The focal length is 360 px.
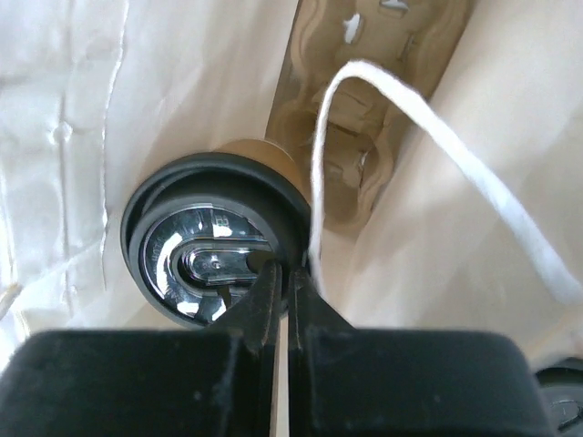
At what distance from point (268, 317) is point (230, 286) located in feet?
0.267

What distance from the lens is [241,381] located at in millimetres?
44

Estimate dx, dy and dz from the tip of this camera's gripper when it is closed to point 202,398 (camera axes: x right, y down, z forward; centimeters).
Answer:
(-0.5, -0.3, -11.9)

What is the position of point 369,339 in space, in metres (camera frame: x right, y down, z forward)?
(0.007, 0.011, 0.034)

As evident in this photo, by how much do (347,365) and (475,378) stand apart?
0.037 ft

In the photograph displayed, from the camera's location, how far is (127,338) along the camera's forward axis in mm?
33

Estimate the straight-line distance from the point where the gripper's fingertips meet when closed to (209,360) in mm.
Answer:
117

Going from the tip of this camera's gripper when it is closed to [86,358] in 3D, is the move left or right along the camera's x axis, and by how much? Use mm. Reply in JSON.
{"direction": "left", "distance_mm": 16}

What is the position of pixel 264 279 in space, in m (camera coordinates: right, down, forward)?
(-0.009, 0.019, 0.109)

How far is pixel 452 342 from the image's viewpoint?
34 millimetres

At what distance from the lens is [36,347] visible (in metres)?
0.033

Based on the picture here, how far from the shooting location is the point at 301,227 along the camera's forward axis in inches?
5.91

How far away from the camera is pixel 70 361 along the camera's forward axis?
3.2 cm

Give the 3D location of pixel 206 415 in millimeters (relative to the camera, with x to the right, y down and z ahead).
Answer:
(-7, 17, 31)

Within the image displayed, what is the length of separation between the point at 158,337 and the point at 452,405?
27mm

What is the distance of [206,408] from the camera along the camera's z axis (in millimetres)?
31

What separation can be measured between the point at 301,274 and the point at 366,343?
0.261 ft

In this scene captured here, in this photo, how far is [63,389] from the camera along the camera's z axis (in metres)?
0.030

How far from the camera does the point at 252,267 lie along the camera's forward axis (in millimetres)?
151

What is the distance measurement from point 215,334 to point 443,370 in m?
0.021
